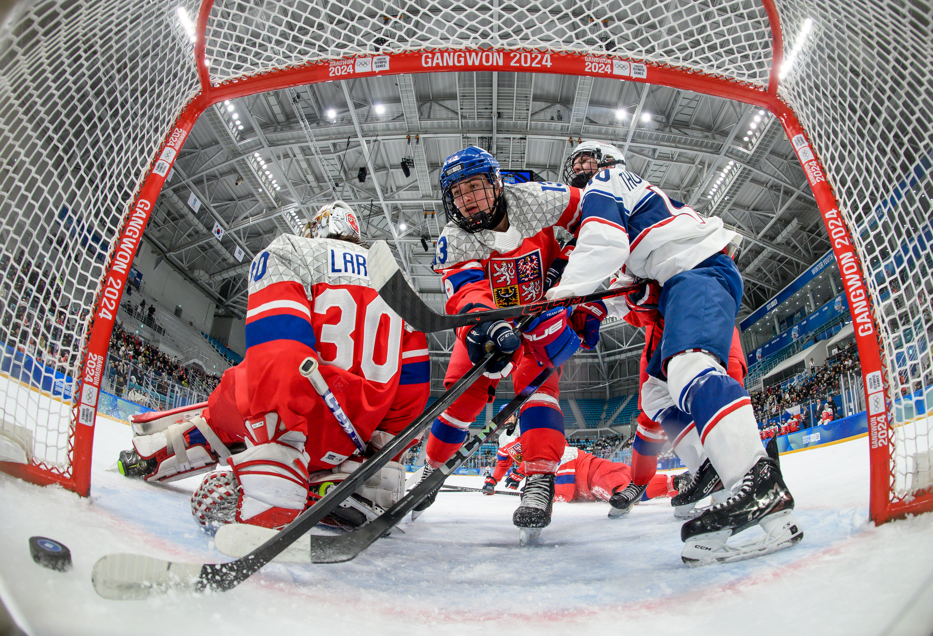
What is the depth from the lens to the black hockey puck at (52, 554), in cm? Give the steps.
Opposite edges: (29, 546), (71, 560)
Real size across the view ≈ 7.6 cm
Size in the image = √((71 − 29)² + (560 − 546)²) = 44 px
Focal length ≈ 470 px
Depth = focal length × real size / size in the image = 470 × 7.6 / 44 = 81.2 cm
